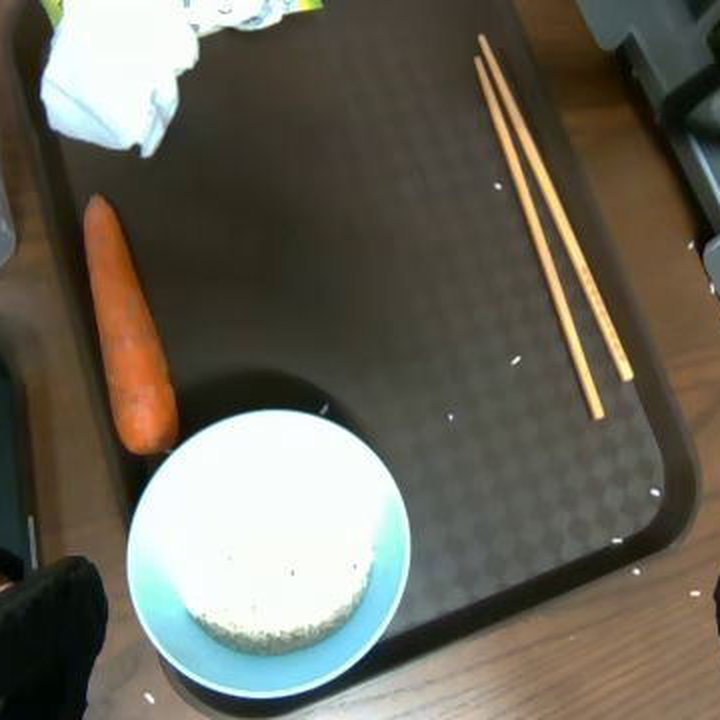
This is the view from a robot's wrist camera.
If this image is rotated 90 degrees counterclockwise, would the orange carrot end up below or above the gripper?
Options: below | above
below
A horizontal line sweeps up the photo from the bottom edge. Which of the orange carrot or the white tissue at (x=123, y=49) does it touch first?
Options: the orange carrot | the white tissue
the orange carrot
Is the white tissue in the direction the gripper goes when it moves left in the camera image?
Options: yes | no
yes
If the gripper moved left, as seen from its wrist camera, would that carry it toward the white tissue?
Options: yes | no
yes
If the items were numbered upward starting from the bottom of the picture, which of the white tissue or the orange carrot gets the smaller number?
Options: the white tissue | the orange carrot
the orange carrot
